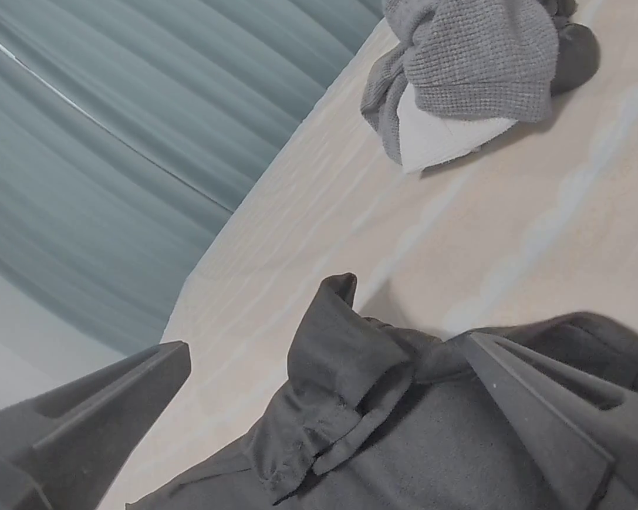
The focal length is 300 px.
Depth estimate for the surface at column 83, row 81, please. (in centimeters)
Roughly 110.4 cm
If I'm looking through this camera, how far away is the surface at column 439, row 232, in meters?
Roughly 0.190 m
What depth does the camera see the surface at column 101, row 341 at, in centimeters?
Roughly 210.5 cm
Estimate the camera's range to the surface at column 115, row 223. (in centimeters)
Roughly 156.6 cm
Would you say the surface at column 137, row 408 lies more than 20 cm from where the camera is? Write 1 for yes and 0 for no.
0
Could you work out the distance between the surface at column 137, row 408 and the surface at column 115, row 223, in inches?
Roughly 74.2 in
